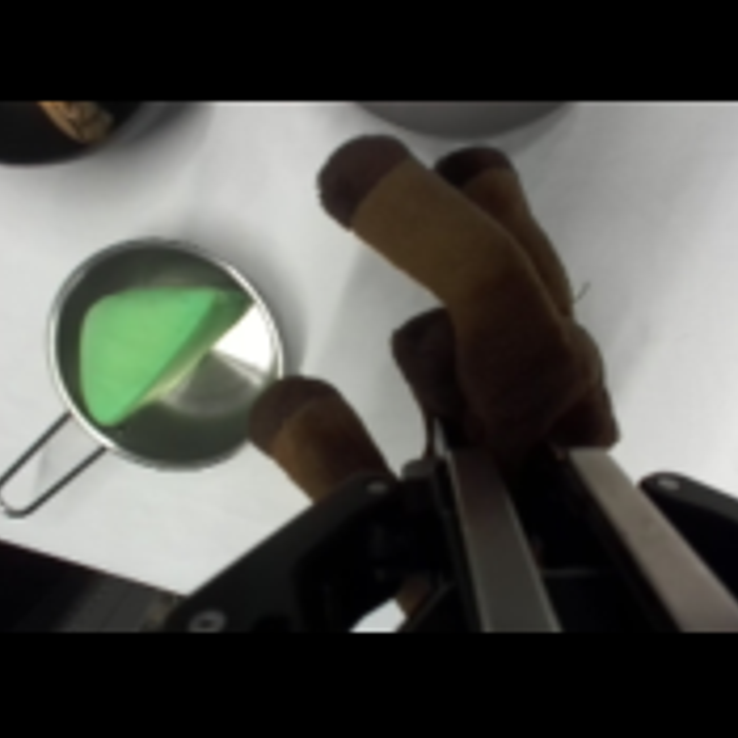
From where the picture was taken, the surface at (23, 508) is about 14.9 inches away.
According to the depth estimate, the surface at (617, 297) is 12.5 inches from the camera.
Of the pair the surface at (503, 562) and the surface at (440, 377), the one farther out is the surface at (440, 377).
